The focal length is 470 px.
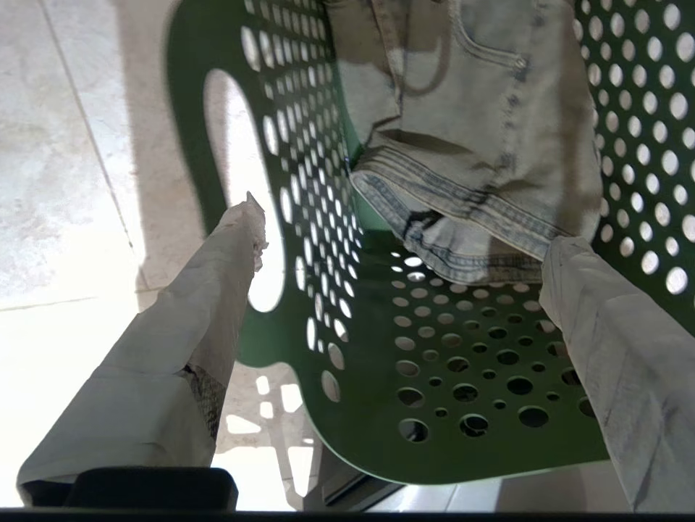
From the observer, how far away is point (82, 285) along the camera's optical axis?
590 mm

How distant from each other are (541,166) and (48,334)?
62.8 centimetres

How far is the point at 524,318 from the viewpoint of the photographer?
0.391m

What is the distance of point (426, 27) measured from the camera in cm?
43.0

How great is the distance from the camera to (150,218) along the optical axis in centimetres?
55.4

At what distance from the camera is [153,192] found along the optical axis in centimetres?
54.1

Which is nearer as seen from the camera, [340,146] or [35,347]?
[340,146]

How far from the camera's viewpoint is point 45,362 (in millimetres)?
639

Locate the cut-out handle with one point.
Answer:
[244,188]

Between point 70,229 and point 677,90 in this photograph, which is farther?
point 70,229

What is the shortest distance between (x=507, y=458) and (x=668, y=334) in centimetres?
22.7

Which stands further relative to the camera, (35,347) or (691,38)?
(35,347)

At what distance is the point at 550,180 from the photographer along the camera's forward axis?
0.367 metres

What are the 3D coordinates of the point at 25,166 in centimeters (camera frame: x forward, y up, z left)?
(53.1, 10.6, 36.2)

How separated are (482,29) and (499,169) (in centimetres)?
12.3

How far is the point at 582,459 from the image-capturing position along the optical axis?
27.0cm

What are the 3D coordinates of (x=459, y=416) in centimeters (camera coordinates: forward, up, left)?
(31.4, -10.5, -7.5)

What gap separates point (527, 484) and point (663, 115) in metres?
0.289
